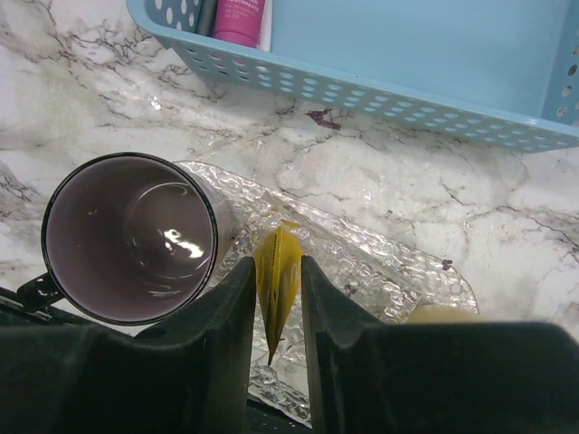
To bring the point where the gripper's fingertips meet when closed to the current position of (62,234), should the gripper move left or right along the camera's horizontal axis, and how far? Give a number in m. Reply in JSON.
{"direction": "left", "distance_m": 0.115}

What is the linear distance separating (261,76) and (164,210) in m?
0.116

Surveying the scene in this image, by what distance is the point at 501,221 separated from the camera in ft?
0.902

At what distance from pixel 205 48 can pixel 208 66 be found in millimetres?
47

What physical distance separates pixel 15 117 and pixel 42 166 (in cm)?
4.1

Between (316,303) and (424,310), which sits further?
(424,310)

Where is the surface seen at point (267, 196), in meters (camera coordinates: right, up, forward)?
(-0.019, 0.017, 0.269)

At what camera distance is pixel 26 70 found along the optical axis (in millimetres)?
262

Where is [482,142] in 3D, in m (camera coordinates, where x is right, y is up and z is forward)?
(0.146, 0.059, 0.269)

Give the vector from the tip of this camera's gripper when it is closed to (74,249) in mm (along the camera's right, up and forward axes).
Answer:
(-114, 3, 44)

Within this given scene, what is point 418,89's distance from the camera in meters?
0.266

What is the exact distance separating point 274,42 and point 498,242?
0.230m

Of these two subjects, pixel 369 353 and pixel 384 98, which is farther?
pixel 384 98

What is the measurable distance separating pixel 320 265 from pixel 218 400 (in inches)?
7.78

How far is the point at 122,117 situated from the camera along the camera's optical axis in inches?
10.42

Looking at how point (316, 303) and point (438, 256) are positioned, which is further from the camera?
point (438, 256)

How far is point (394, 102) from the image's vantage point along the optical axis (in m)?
0.212

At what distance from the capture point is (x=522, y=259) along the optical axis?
27.6cm

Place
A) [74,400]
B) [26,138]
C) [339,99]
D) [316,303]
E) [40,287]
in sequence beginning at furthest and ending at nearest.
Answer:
[26,138] → [339,99] → [40,287] → [316,303] → [74,400]

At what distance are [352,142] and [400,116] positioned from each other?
0.041 m

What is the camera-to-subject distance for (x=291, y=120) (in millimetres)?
268

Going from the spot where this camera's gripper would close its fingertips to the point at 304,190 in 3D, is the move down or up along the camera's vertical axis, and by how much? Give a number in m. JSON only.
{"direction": "up", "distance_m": 0.042}

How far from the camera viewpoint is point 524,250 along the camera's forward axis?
276mm

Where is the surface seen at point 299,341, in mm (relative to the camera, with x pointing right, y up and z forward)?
(6, -94, 274)

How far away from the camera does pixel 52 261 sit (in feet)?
0.586

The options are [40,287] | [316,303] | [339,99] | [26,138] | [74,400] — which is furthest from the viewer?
[26,138]

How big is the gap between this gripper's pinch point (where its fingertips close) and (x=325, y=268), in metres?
0.128
